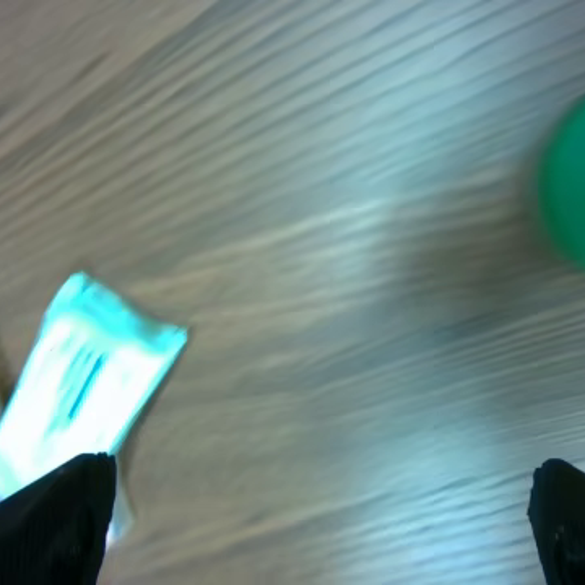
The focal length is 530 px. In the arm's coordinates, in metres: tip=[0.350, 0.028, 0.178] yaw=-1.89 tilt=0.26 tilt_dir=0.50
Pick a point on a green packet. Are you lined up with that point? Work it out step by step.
Green packet: pixel (104, 355)
Where the gripper would land: (397, 271)
Offset right in the picture: about -0.160 m
Offset up in the picture: about -0.051 m
Picture right, in the arm's axes = (cos(yaw), sin(yaw)) = (cos(-1.89), sin(-1.89)) = (-0.314, -0.949)
Picture up, in the arm's axes = (-sin(yaw), cos(yaw)) = (0.949, -0.314)
Move = offset right * picture right + offset up * picture up = -0.160 * (-0.314, -0.949) + (-0.051) * (0.949, -0.314) = (0.002, 0.168) m
New position = tip + move = (0.350, 0.028) + (0.002, 0.168) = (0.352, 0.196) m
Distance to move = sqrt(0.002^2 + 0.168^2) = 0.168 m
Lined up (within 0.02 m)? 0.168 >= 0.02, so no
